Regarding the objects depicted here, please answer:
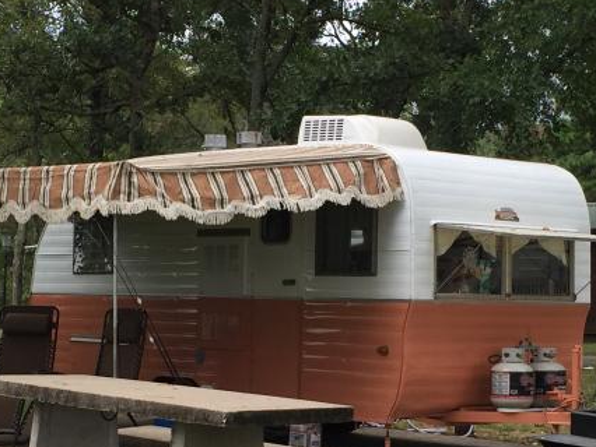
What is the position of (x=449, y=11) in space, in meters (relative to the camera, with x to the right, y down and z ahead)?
(2.71, -3.78, 22.89)

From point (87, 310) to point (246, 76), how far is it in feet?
39.5

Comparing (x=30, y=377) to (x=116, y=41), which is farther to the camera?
(x=116, y=41)

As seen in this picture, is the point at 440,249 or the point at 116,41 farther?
the point at 116,41

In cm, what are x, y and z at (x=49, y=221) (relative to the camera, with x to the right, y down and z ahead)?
(-186, -2, 955)

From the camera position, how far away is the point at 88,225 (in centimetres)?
1286

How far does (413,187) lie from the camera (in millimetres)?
9970

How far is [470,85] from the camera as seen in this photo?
18.7 metres

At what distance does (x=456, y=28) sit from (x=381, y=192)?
1244 cm

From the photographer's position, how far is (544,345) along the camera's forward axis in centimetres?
1118

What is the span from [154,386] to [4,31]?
59.6 feet

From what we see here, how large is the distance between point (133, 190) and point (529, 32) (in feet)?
32.0

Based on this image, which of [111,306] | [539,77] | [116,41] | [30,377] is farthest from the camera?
[116,41]

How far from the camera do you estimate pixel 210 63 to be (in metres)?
24.7

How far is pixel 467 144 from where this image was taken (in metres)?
20.5

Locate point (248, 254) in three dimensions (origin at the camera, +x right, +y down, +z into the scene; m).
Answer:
(-0.44, 0.28, 11.28)

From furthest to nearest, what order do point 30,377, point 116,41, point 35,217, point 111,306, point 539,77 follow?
point 116,41
point 539,77
point 111,306
point 35,217
point 30,377

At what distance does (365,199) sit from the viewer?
9.64 meters

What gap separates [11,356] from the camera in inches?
460

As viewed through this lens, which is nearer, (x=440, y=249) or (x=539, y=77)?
(x=440, y=249)

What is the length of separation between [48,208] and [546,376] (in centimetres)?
440

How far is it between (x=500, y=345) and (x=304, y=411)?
490 centimetres

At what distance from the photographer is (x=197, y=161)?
10.8m
